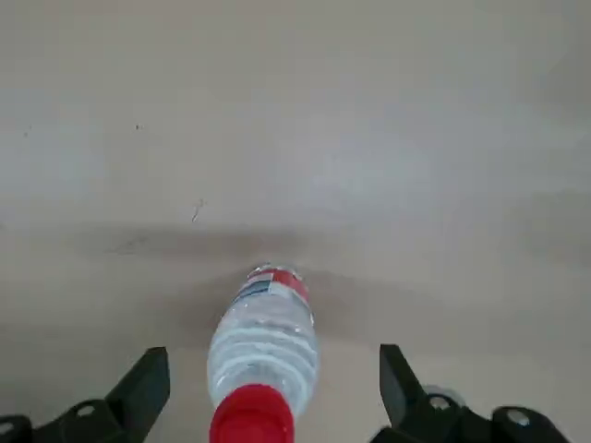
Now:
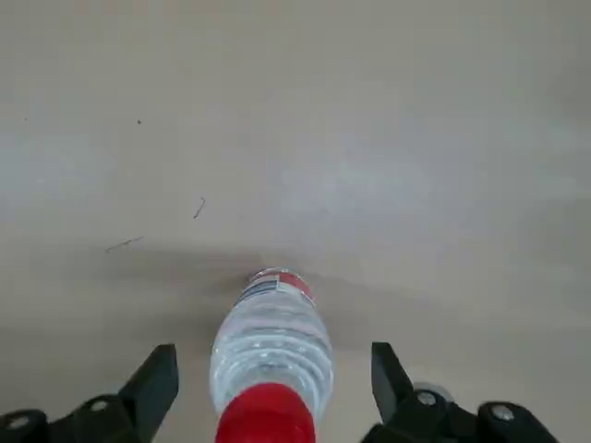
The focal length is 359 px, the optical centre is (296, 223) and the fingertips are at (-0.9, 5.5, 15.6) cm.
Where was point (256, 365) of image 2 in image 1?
[248, 363]
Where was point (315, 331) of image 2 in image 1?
[303, 334]
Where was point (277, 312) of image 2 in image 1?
[267, 315]
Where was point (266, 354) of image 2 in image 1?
[258, 353]
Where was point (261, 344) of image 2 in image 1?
[252, 346]
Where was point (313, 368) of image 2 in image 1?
[300, 370]
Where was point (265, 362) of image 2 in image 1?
[256, 360]
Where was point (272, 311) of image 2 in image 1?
[263, 314]
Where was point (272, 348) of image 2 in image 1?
[262, 350]
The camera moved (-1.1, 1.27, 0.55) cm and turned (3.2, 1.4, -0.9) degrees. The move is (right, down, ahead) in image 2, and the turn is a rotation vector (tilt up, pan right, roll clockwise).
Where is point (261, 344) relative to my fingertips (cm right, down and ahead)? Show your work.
Same point in image 1: (252, 346)
Lens distortion: small
Without the rotation = (252, 346) rotated by (-3.2, -1.4, 0.9) degrees = (240, 369)
Disparity in y = 369 - 344 = 25 px
Pixels from centre = 369 - 223 = 146 px
Depth = (focal length * move down - pixels from centre * move ahead) / disparity = (359 * 1.27 - 146 * 0.55) / 25 = (455.93 - 80.3) / 25 = 375.63 / 25 = 15.0 cm
Right of the camera = (x - centre x) * depth / focal length = (261 - 296) * 15.0 / 359 = -1.5 cm
Down from the camera = (y - centre y) * depth / focal length = (344 - 223) * 15.0 / 359 = 5.1 cm
Offset = (right, down, depth) - fingertips = (-1.5, 5.1, 15.0) - (-0.9, 5.5, 15.6) = (-0.6, -0.4, -0.6) cm
Would closing now pinch that exact spot? yes
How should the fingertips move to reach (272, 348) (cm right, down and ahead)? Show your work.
Same point in image 1: (262, 350)
Lens distortion: small
Without the rotation = (262, 350) rotated by (-3.2, -1.4, 0.9) degrees = (250, 373)
Disparity in y = 373 - 348 = 25 px
Pixels from centre = 373 - 223 = 150 px
Depth = (focal length * move down - pixels from centre * move ahead) / disparity = (359 * 1.27 - 150 * 0.55) / 25 = (455.93 - 82.5) / 25 = 373.43 / 25 = 14.9 cm
Right of the camera = (x - centre x) * depth / focal length = (272 - 296) * 14.9 / 359 = -1.0 cm
Down from the camera = (y - centre y) * depth / focal length = (348 - 223) * 14.9 / 359 = 5.2 cm
Offset = (right, down, depth) - fingertips = (-1.0, 5.2, 14.9) - (-0.9, 5.5, 15.6) = (-0.1, -0.3, -0.7) cm
Would closing now pinch that exact spot? yes
